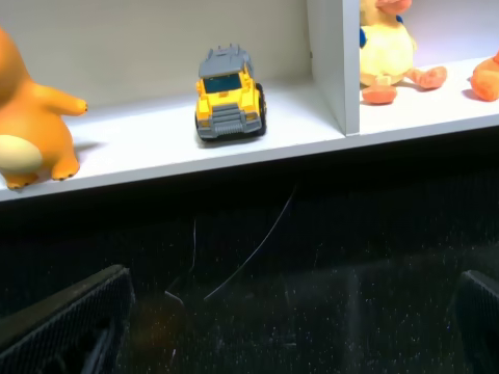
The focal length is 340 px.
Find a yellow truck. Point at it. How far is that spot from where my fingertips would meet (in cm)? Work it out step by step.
Where the fingertips would meet: at (273, 312), depth ≈ 9.6 cm
Yellow truck: at (232, 100), depth ≈ 28.9 cm
Forward = object depth − fingertip depth = 28.9 − 9.6 = 19.3 cm
Right of the fingertips ≈ -3.4 cm
Down from the fingertips ≈ -11.1 cm
Straight-line distance = √(forward² + right² + down²) = √(19.3² + (-3.4)² + (-11.1)²) = 22.5 cm
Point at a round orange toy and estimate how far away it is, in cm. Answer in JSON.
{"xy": [12, 108], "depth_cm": 26.2}
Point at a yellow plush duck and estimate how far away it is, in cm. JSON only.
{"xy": [387, 42], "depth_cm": 34.0}
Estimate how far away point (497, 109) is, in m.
0.297
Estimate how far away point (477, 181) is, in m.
0.377
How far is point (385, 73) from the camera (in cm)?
34.8
